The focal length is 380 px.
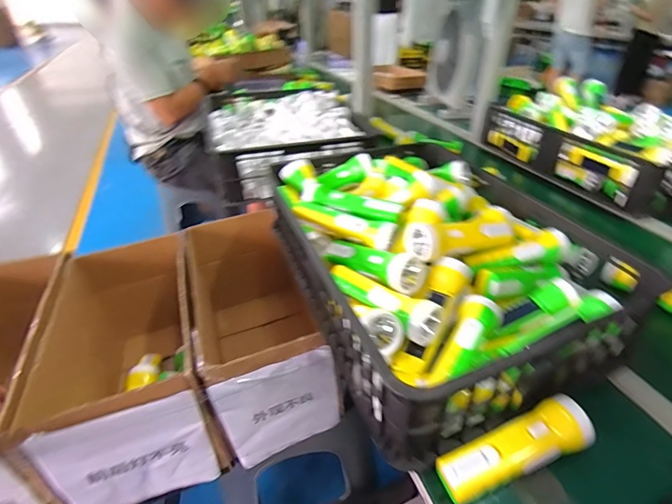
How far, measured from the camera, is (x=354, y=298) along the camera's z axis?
52.6cm

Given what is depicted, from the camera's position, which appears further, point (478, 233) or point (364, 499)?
point (364, 499)

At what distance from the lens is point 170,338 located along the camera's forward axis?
1.00 metres

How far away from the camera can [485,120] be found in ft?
4.22

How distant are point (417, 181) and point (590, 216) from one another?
0.66 metres

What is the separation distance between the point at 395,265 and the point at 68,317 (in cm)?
74.7

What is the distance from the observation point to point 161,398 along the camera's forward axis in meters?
0.54

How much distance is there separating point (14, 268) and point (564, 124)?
135.3cm

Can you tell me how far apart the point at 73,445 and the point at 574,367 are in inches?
25.38

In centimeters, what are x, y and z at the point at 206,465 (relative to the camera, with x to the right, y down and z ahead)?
(-20.5, 34.4, 64.0)

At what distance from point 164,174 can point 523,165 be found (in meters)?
1.38

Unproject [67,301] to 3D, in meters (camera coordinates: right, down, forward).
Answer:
(-0.545, 0.101, 0.841)

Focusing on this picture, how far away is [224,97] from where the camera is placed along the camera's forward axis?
4.503ft

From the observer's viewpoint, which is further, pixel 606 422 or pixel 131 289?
pixel 131 289

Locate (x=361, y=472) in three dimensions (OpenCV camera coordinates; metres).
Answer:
(0.067, 0.557, 0.966)

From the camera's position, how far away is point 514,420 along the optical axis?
0.41 m

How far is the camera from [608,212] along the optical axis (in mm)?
948

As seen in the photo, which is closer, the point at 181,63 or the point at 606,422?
the point at 606,422

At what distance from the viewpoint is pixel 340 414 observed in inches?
28.57

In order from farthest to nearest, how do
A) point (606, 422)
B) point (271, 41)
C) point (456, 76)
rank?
point (271, 41)
point (456, 76)
point (606, 422)

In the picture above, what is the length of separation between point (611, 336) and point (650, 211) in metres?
0.61

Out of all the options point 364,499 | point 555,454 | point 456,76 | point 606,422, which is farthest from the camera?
point 456,76

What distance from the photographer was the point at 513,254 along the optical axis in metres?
0.57
